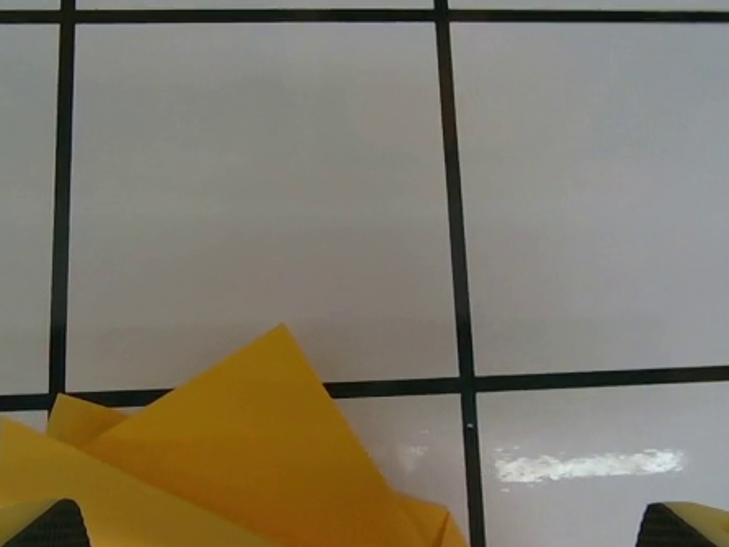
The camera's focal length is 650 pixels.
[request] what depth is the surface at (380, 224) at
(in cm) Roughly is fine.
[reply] 17 centimeters
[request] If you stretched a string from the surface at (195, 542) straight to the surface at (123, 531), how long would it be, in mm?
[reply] 16 millimeters
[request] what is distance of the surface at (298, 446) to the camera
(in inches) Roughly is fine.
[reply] 6 inches
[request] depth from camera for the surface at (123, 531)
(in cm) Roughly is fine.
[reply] 13 centimeters
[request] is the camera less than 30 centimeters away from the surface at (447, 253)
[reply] yes
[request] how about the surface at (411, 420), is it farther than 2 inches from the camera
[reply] yes
